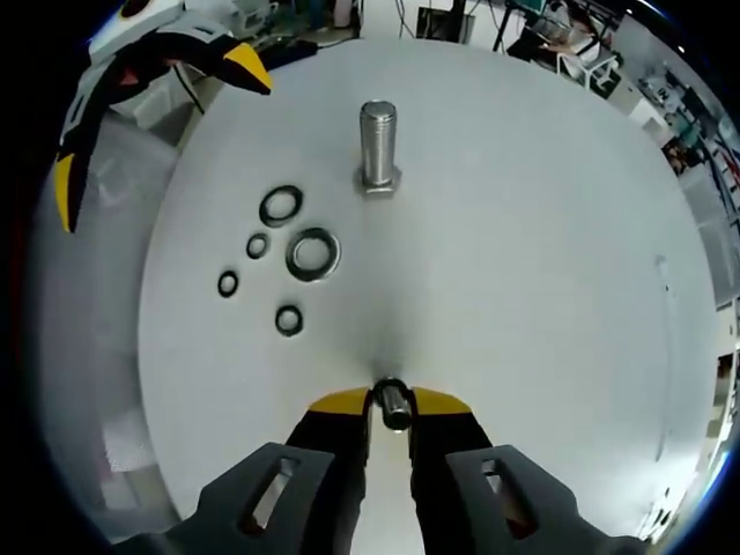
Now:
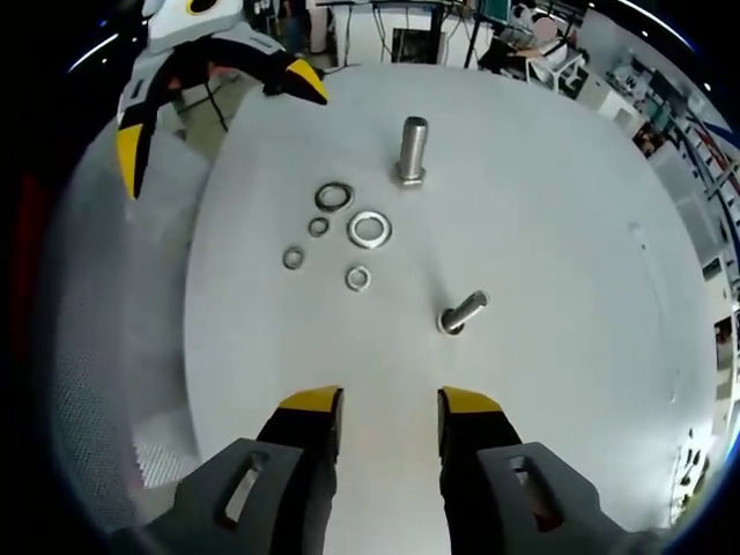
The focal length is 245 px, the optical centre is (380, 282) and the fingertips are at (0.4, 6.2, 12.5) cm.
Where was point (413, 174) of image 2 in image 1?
[381, 178]
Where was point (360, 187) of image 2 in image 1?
[314, 195]
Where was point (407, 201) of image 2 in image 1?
[371, 214]
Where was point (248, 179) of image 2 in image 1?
[203, 180]
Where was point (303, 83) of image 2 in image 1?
[243, 72]
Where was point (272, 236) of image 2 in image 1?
[212, 253]
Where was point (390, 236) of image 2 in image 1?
[338, 262]
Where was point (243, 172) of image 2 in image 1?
[201, 172]
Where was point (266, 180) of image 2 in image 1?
[219, 182]
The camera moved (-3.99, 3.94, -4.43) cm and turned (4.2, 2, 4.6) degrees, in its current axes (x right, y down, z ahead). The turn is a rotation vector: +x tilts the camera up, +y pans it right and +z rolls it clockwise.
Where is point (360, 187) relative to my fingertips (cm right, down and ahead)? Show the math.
Same point in image 1: (314, 195)
Lens distortion: small
Without the rotation = (314, 195) rotated by (-4.2, -2, -4.6) degrees = (300, 220)
Disparity in x = 300 - 360 = -60 px
Pixels from centre = 300 - 380 = -80 px
Depth = (focal length * move right - pixels from centre * move ahead) / disparity = (245 * (-3.99) - (-80) * (-4.43)) / (-60) = (-977.55 - 354.4) / (-60) = -1331.95 / (-60) = 22.2 cm
Right of the camera ≈ -1.9 cm
Down from the camera ≈ -9.1 cm
From the fingertips = (right, down, depth) - fingertips = (-1.9, -9.1, 22.2) - (0.4, 6.2, 12.5) = (-2.3, -15.3, 9.7) cm
Between the fingers? no
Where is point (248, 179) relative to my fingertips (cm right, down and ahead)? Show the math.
Same point in image 1: (203, 180)
Lens distortion: too large to triangulate
Depth by eye ≈ 22.1 cm
Right of the camera ≈ -14.3 cm
Down from the camera ≈ -11.1 cm
From the fingertips = (right, down, depth) - fingertips = (-14.3, -11.1, 22.1) - (0.4, 6.2, 12.5) = (-14.7, -17.3, 9.6) cm
Between the fingers? no
